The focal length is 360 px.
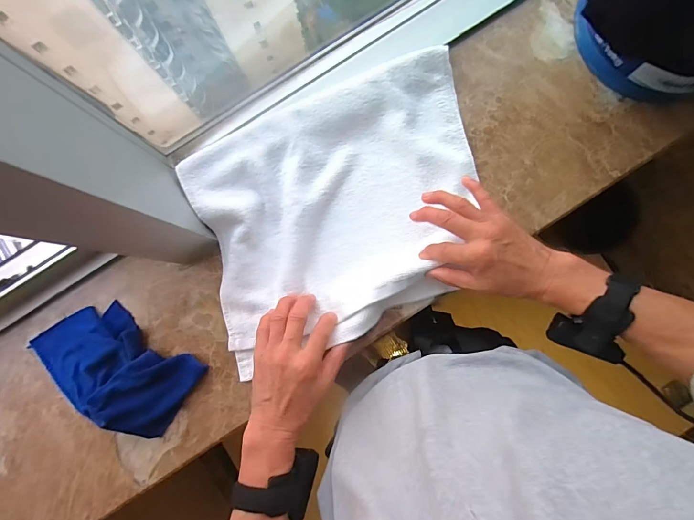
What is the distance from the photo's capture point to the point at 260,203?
48.6cm

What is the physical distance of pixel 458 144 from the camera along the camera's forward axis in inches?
19.07

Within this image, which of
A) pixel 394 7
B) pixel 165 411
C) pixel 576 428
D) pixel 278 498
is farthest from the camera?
pixel 394 7

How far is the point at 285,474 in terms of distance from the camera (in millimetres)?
379

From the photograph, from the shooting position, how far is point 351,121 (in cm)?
48.6

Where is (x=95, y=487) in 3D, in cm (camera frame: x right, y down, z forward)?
(-31.9, 28.9, 46.2)

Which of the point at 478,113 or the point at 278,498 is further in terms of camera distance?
the point at 478,113

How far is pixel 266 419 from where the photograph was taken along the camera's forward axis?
1.272ft

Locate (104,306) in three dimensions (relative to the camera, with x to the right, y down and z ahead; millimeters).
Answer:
(-329, 63, 494)

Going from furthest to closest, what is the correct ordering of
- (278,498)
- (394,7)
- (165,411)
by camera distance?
1. (394,7)
2. (165,411)
3. (278,498)

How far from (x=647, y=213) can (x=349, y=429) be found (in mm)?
1166

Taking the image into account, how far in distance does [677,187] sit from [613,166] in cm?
71.2

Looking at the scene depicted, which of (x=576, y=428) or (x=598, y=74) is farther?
(x=598, y=74)

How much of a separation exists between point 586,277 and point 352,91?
35.1cm

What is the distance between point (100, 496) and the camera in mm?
461

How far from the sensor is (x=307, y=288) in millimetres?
474

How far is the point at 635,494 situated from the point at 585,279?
0.232 metres

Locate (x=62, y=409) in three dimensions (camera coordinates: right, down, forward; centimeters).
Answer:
(-37.4, 19.7, 47.8)

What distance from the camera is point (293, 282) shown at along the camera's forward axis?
46.9 centimetres

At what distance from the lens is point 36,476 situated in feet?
1.533

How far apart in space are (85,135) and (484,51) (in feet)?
1.610

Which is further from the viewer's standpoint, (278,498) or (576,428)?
(278,498)

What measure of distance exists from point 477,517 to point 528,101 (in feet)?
1.611
